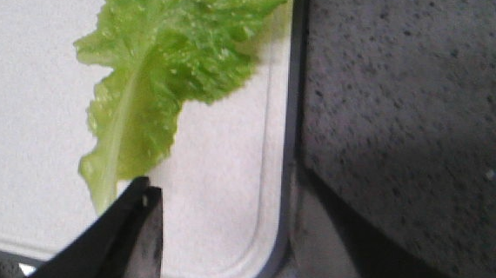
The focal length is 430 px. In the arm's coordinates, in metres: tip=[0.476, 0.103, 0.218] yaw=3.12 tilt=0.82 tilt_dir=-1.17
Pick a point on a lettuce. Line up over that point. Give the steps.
Lettuce: at (177, 19)
Spot straight below the gripper: (309, 224)
Gap right in the image ≈ -0.049 m
Gap up in the image ≈ 0.100 m
Image right, in the arm's axes = (cos(yaw), sin(yaw)) = (cos(3.12), sin(3.12)) = (-1.000, 0.022)
Image up, in the arm's axes = (-sin(yaw), cos(yaw)) = (-0.022, -1.000)
Move = gap right · image right + gap up · image up = -0.049 · (-1.000, 0.022) + 0.100 · (-0.022, -1.000) = (0.047, -0.101) m
Goal = tip + move = (0.476, 0.103) + (0.047, -0.101) = (0.523, 0.002) m
Length of the move = √(0.047² + (-0.101)²) = 0.111 m
Lined up already (within 0.02 m)? 0.111 ≥ 0.02, so no
